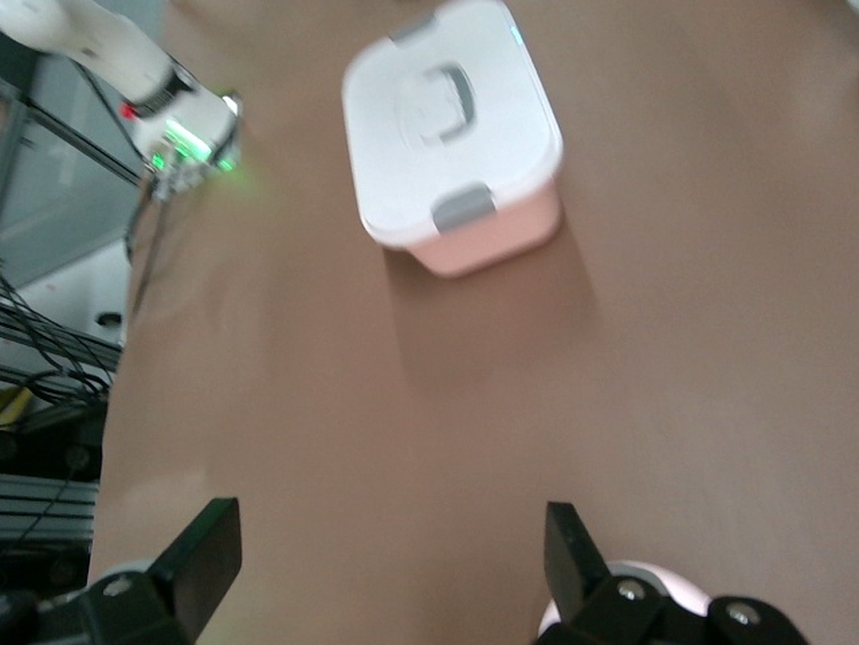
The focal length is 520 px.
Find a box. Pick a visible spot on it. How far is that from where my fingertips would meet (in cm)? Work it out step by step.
Where the fingertips would meet: pixel (398, 513), depth ≈ 16.4 cm
Box: pixel (454, 135), depth ≈ 59.1 cm
Forward = object depth - fingertip depth = 59.1 - 16.4 = 42.7 cm
Right of the fingertips ≈ 3.5 cm
Down from the fingertips ≈ -27.6 cm
Straight-line distance = √(forward² + right² + down²) = √(42.7² + 3.5² + (-27.6)²) = 51.0 cm
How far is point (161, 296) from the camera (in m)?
0.950
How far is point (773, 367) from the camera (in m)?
0.515
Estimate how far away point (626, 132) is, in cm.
68.7
